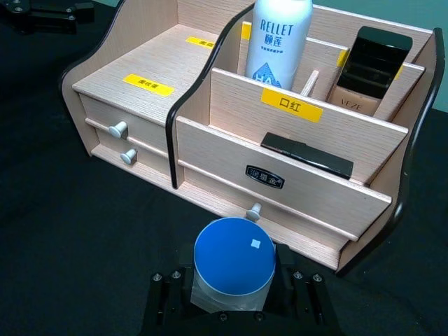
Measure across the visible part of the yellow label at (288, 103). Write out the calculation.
Real size ≈ 5.0 cm
Edges: (261, 93), (320, 116)
Size in the image = √((320 - 261)² + (116 - 93)²) = 63 px
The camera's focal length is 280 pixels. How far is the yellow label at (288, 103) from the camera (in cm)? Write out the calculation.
Distance from the camera = focal length · real size / size in the image = 280 · 5.0 / 63 = 22.2 cm
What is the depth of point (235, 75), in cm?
22.9
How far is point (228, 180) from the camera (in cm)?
23.4
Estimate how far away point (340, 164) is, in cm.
22.5
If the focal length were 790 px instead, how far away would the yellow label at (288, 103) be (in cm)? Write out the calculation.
Distance from the camera = focal length · real size / size in the image = 790 · 5.0 / 63 = 62.7 cm
